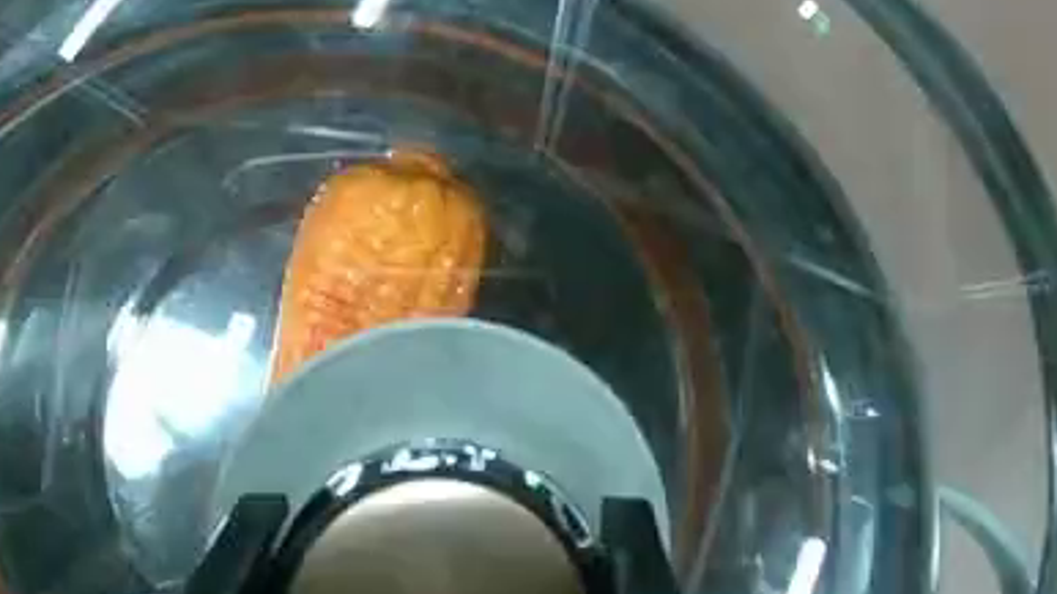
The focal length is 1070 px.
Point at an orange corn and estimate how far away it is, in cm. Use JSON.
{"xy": [387, 247], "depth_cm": 23.3}
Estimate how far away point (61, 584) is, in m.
0.22
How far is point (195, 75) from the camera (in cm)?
20.9
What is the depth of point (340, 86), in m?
0.22
